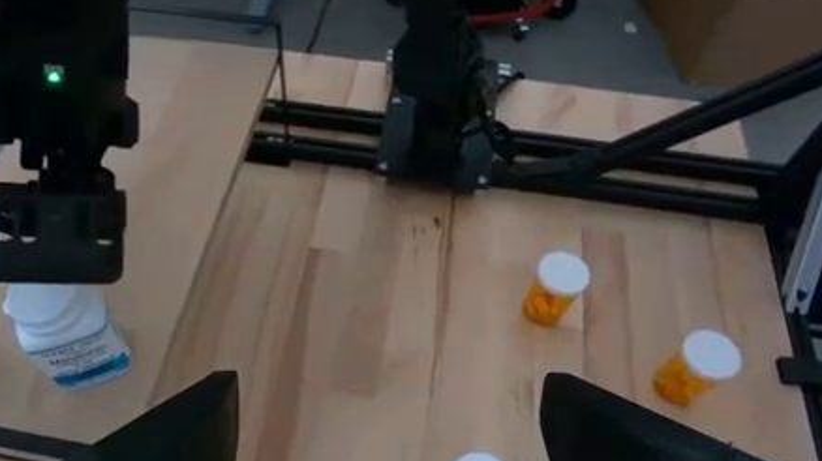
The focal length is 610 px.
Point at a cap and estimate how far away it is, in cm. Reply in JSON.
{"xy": [710, 351], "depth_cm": 50.0}
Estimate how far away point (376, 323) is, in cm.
58.7
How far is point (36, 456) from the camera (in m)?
0.342
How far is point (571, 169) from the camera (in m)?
0.644
